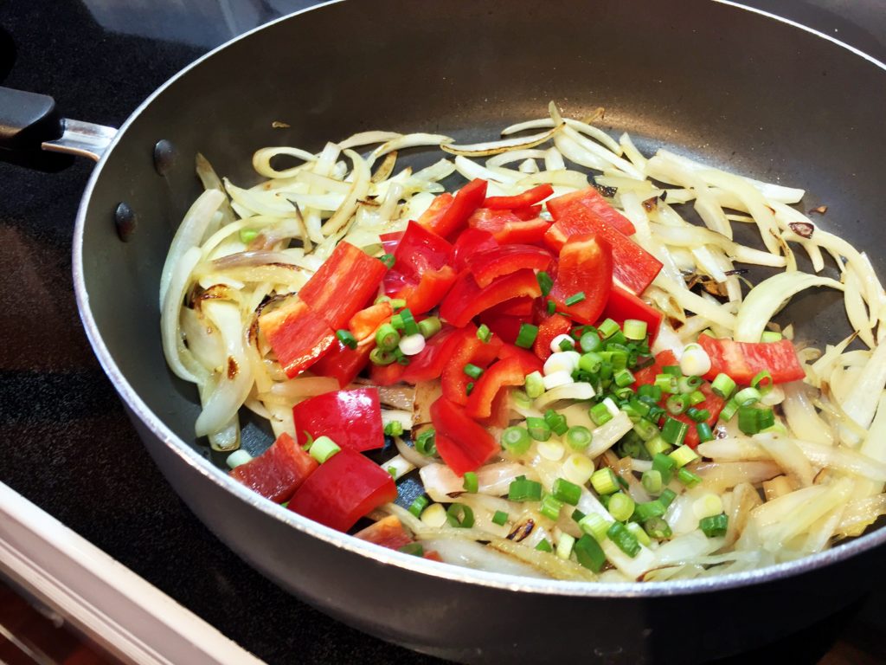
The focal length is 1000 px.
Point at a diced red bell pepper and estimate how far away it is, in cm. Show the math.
Pixel: (621, 245)
Edges: (561, 217), (655, 277)
Span in pixels = sqrt((655 - 561)^2 + (277 - 217)^2) = 112 px
True span: about 3.8 cm
Depth = focal length * true span / span in pixels = 1000 * 3.8 / 112 = 33.9 cm
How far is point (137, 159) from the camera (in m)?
0.33
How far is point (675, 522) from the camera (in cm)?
30.2
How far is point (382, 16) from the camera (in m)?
0.39
